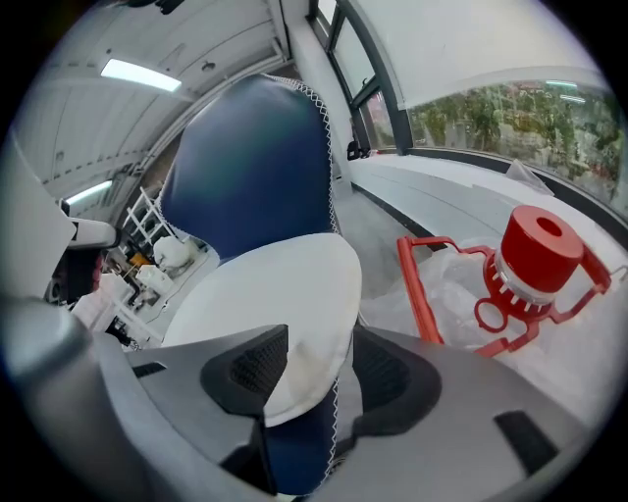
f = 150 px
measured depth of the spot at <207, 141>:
21.7 cm
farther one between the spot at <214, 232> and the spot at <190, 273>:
the spot at <190, 273>
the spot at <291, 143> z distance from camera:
19.6 cm
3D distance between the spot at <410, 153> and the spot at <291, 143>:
127.1 cm
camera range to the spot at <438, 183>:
49.5 cm
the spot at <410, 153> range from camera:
95.8 cm
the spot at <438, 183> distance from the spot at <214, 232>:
83.3 cm
